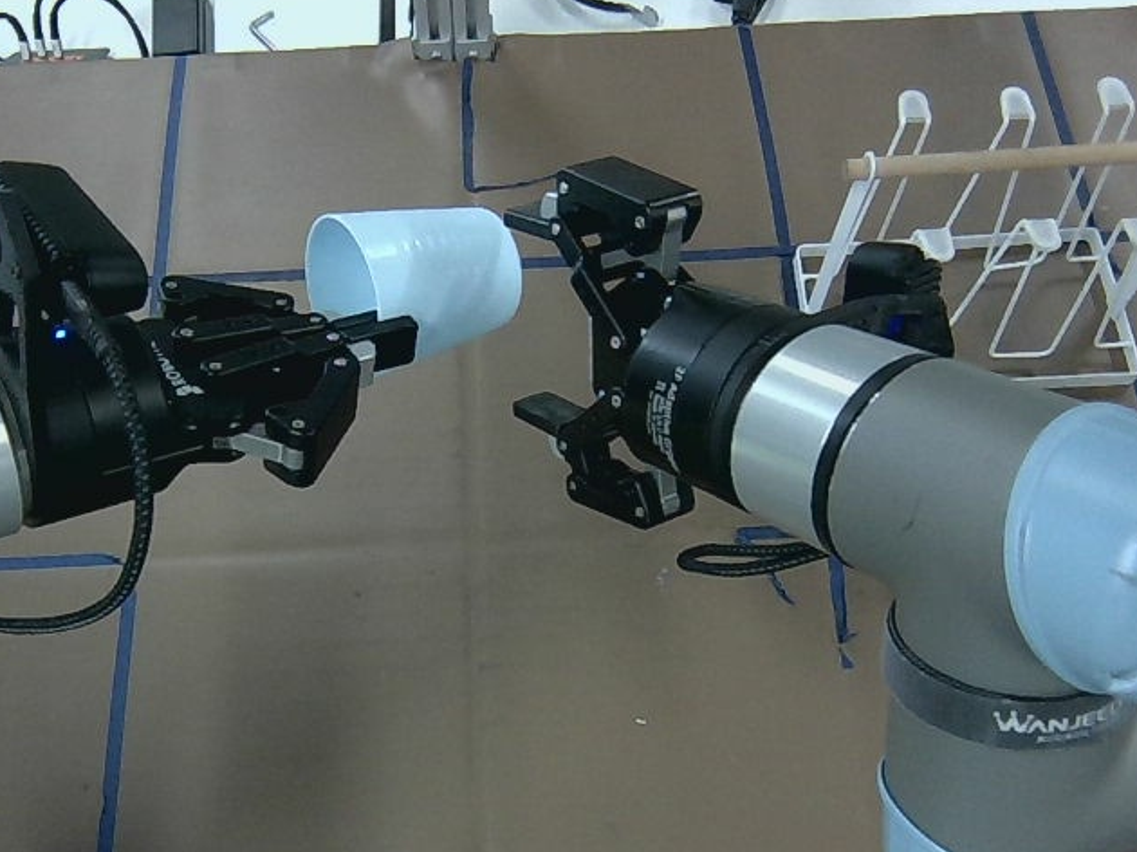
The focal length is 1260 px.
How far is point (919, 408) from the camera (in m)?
0.385
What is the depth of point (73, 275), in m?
0.404
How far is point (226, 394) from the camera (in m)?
0.495
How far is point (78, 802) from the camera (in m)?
0.827
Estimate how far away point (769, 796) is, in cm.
79.9
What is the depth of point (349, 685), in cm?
84.4
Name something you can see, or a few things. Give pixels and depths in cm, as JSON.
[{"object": "black power adapter", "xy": [181, 15], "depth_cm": 120.2}]
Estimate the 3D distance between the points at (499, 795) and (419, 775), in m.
0.054
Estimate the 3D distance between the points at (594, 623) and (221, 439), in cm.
41.9
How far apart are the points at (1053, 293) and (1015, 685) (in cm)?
66.8
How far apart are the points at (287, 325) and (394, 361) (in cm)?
4.9
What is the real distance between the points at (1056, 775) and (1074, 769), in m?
0.006
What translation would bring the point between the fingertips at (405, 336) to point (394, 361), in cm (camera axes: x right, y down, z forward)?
-0.4, 1.3, -1.2
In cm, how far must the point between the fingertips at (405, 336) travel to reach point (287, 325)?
5.6
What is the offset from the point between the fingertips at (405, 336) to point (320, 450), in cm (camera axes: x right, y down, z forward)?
-3.2, 5.7, -6.2
